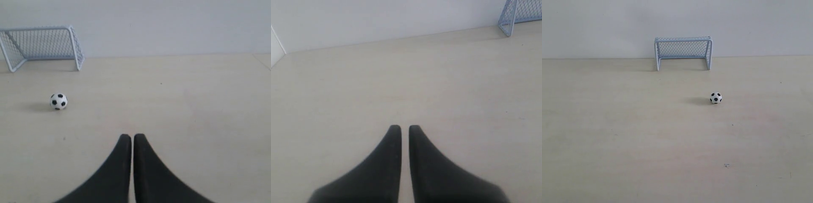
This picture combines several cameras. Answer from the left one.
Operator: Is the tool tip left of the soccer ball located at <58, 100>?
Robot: Nope
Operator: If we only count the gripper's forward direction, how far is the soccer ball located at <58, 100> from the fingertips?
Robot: 30.4 centimeters forward.
